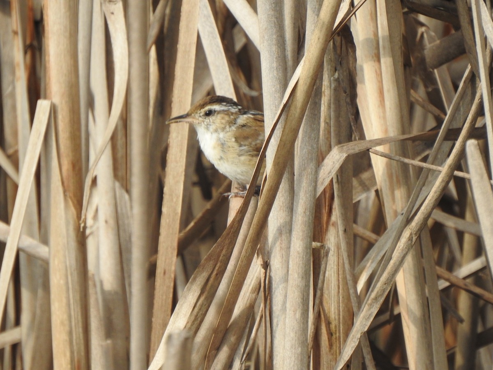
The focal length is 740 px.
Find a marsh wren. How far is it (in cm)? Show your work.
Location: (227, 136)
Opposite edges: (199, 100), (261, 181)
Apparent span = sqrt((261 - 199)^2 + (181 - 100)^2) = 102 px
Actual span: about 4.6 cm
Distance from the camera = focal length * actual span / apparent span = 740 * 4.6 / 102 = 33.4 cm
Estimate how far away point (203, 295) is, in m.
0.227
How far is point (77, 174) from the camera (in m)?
0.257
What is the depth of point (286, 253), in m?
0.229
